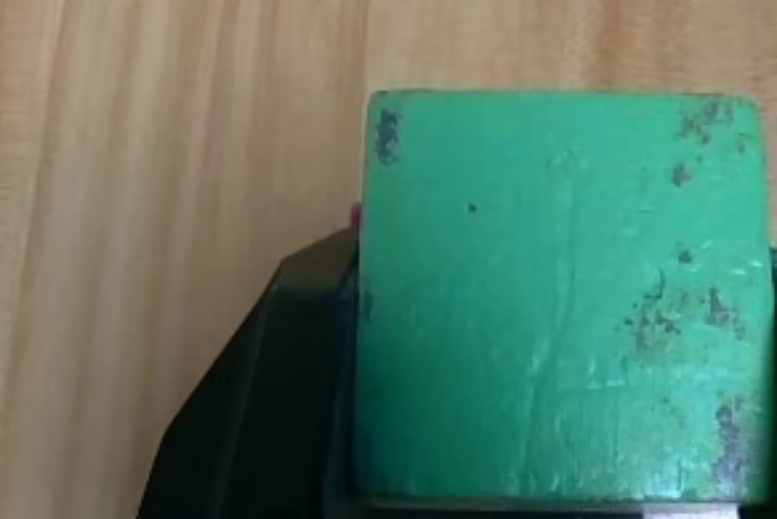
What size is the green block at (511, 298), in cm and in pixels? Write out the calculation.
Real span ≈ 3.9 cm
Edge pixels: (360, 298), (773, 298)
Apparent span = 773 - 360 = 413 px
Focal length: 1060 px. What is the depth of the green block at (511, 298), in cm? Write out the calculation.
Distance from the camera = focal length * real span / apparent span = 1060 * 3.9 / 413 = 10.0 cm
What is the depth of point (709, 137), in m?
0.105
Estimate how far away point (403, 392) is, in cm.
9.9
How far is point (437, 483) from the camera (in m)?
0.096
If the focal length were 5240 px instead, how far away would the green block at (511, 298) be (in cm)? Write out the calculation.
Distance from the camera = focal length * real span / apparent span = 5240 * 3.9 / 413 = 49.5 cm
